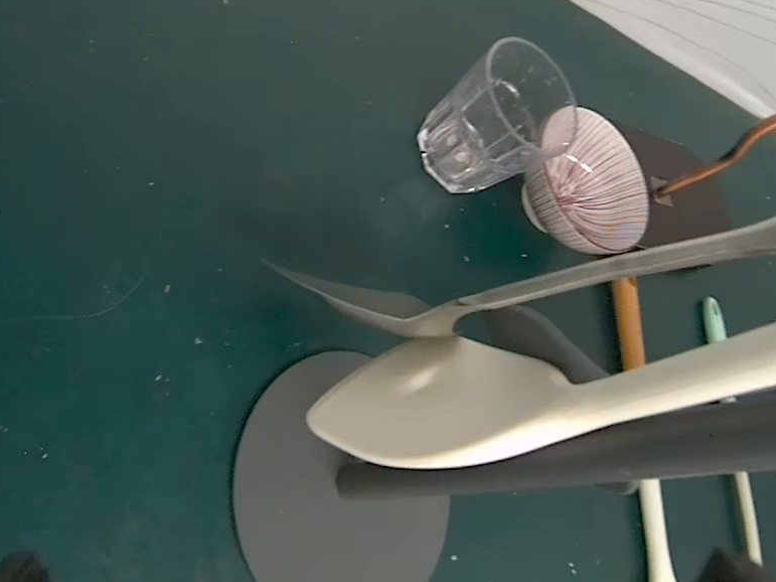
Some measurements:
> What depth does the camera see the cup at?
Roughly 44.5 cm.
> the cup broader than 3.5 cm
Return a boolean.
True
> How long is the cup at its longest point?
Roughly 11.2 cm.
